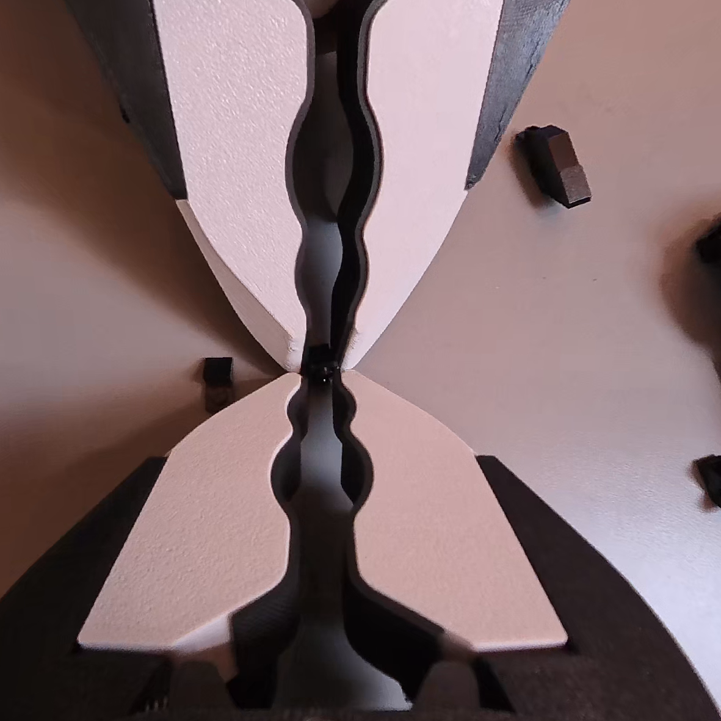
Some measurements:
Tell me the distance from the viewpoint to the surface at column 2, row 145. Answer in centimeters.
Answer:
The distance from the camera to the surface at column 2, row 145 is 15.4cm.
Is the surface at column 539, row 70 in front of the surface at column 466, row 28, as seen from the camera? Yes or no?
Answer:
No
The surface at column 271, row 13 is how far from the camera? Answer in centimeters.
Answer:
The camera depth at the surface at column 271, row 13 is 9.3cm.
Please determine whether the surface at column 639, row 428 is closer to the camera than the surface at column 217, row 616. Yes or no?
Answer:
No
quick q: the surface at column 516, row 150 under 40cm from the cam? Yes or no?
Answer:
Yes
